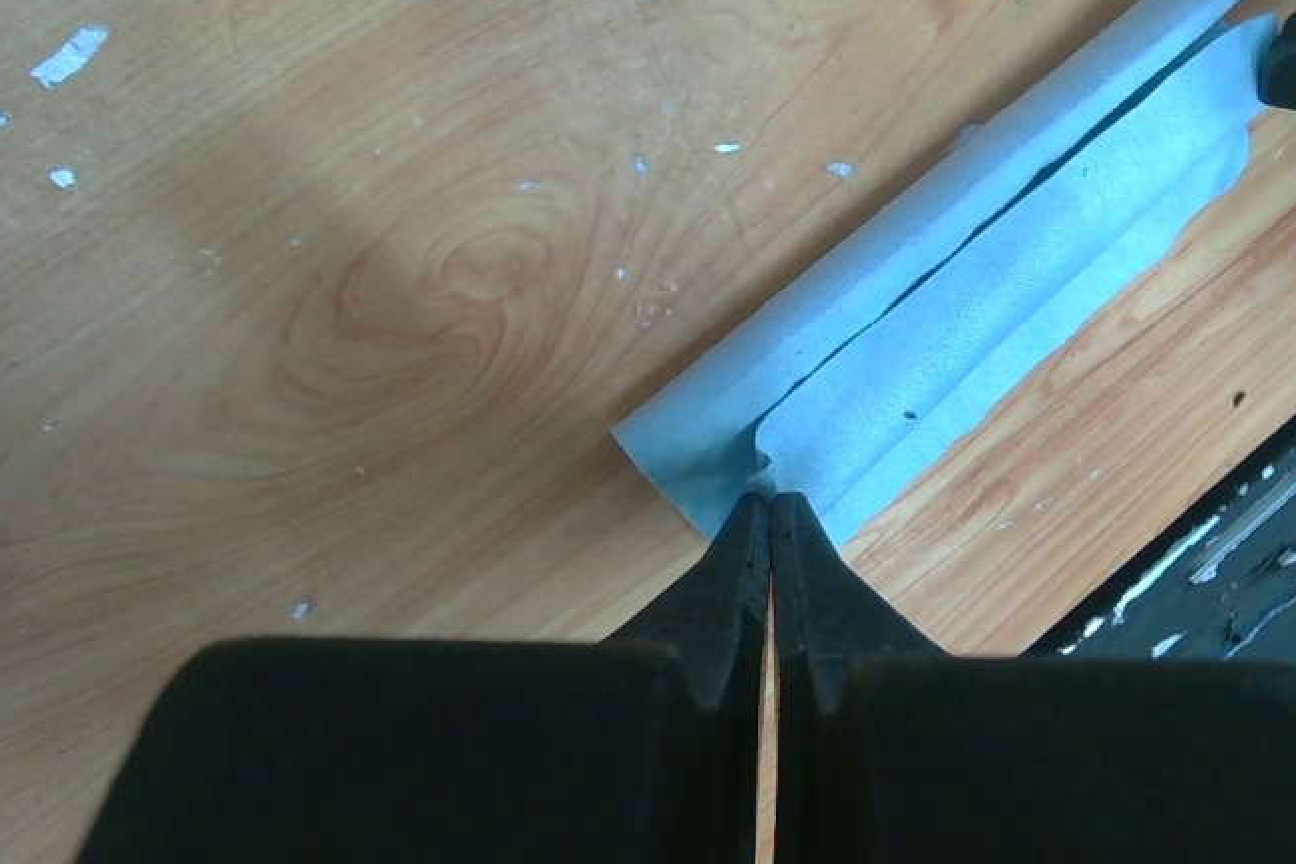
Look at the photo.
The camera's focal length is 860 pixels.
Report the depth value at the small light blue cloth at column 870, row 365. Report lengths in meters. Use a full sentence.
From the viewpoint of this photo, the small light blue cloth at column 870, row 365 is 0.15 m away.

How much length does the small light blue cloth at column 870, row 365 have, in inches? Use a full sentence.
The span of the small light blue cloth at column 870, row 365 along its longest direction is 5 in.

